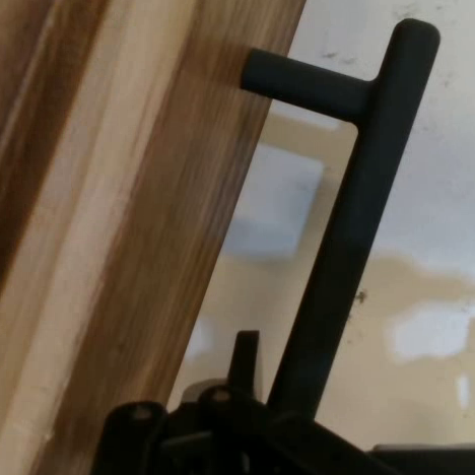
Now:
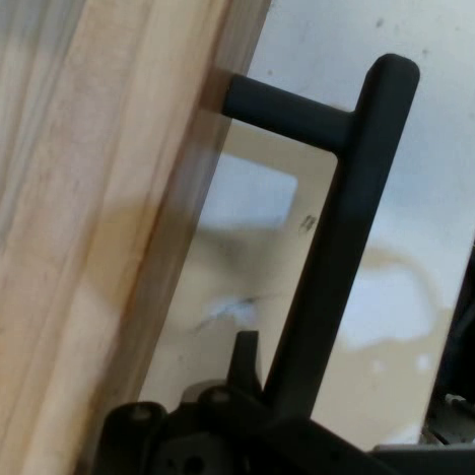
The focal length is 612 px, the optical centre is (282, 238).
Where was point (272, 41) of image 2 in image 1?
out of view
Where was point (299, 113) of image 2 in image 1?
moved
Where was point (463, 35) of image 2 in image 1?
out of view
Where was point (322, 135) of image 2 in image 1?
moved
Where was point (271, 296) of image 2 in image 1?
out of view
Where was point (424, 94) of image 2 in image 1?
out of view
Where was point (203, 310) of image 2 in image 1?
out of view
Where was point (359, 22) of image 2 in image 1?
out of view
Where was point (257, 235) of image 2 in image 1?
out of view
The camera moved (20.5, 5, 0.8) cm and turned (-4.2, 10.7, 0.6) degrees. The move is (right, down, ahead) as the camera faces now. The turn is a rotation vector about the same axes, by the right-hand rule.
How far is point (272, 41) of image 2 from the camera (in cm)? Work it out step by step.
Match in image 1: out of view, so can't triangulate
Depth by eye: about 26.0 cm
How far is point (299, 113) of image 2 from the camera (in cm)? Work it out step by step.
Match in image 1: it moved, so can't triangulate
Depth by eye: about 17.5 cm
